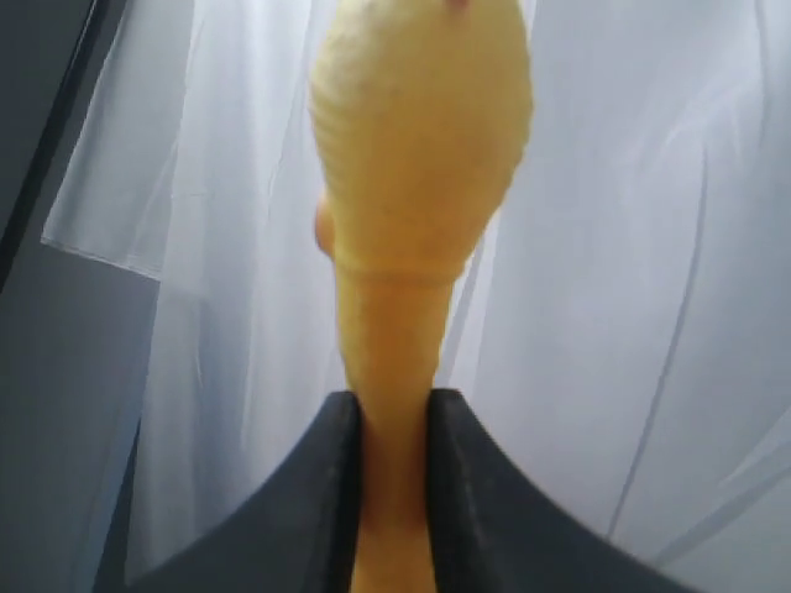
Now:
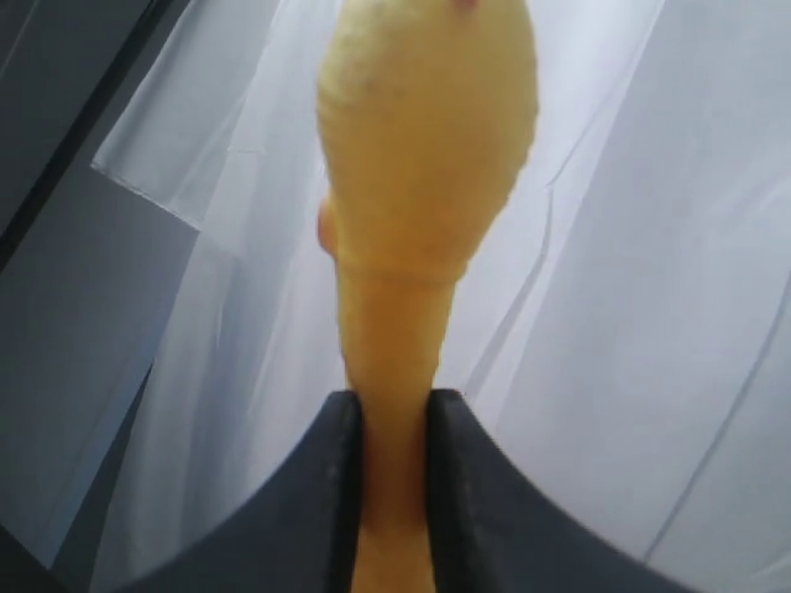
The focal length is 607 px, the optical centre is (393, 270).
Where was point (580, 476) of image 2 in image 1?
[553, 431]
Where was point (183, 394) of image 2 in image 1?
[177, 438]
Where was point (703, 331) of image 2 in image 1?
[634, 279]
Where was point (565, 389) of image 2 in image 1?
[525, 356]
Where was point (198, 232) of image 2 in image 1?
[159, 282]
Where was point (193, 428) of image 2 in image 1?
[193, 467]
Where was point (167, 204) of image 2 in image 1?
[123, 262]
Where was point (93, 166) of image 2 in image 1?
[43, 241]
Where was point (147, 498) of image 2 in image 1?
[163, 544]
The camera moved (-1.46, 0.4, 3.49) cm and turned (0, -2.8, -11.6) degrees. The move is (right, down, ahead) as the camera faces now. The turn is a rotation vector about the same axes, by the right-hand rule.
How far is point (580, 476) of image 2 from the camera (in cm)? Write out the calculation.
In image 1: (553, 431)
Lens distortion: small
With the camera's turn undone = (553, 431) rotated by (0, 2.8, 11.6) degrees = (549, 465)
Disparity in x = 549 − 580 = -31 px
Pixels from centre = 549 − 393 = 156 px
Depth = (focal length × move right − pixels from centre × move ahead) / disparity = (607 × (-1.46) − 156 × 3.49) / (-31) = (-886.22 − 544.44) / (-31) = -1430.66 / (-31) = 46.2 cm
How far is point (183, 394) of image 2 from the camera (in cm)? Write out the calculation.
In image 1: (177, 438)
Lens distortion: small
With the camera's turn undone = (177, 438) rotated by (0, 2.8, 11.6) degrees = (181, 392)
Disparity in x = 181 − 183 = -2 px, too small to triangulate
Estimated depth ≈ 71.8 cm
